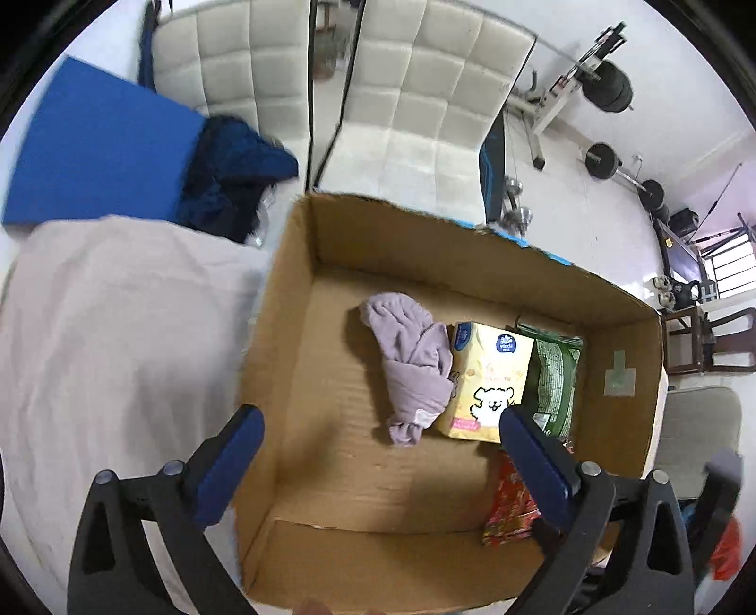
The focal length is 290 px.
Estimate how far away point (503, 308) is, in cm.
27.9
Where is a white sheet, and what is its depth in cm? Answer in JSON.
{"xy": [140, 387], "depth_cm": 20.5}
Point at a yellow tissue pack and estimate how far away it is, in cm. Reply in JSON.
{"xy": [489, 368], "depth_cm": 22.0}
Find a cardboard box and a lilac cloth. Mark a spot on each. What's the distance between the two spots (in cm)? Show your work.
Cardboard box: pixel (353, 522), depth ≈ 22.0 cm
Lilac cloth: pixel (413, 342), depth ≈ 21.5 cm
Offset in the image plane ≈ 17.7 cm
Depth offset = 22.0 - 21.5 = 0.5 cm
Distance = sqrt(offset in the image plane^2 + depth offset^2) = sqrt(17.7^2 + 0.5^2) = 17.7 cm
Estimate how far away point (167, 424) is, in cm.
20.6
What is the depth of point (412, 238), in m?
0.19
